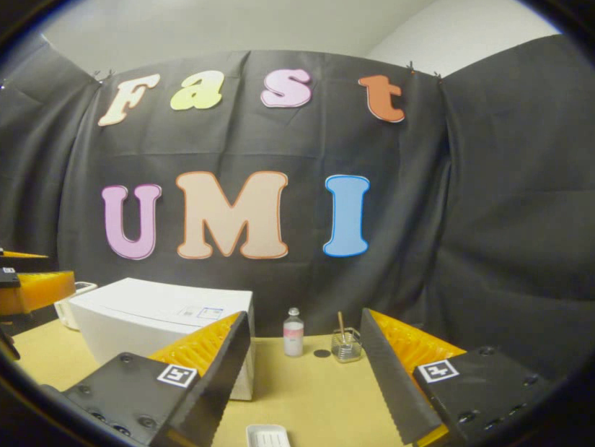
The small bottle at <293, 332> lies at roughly 0.614 m from the camera.
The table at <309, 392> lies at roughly 0.442 m from the camera.
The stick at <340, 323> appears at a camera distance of 0.667 m.
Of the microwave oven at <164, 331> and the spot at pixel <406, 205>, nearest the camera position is the microwave oven at <164, 331>.
